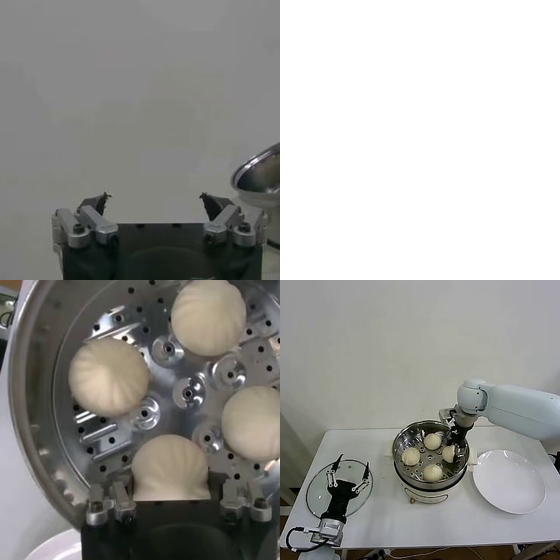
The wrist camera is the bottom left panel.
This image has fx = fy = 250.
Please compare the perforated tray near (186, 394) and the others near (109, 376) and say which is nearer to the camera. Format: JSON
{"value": "others"}
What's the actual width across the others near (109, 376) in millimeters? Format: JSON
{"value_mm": 73}
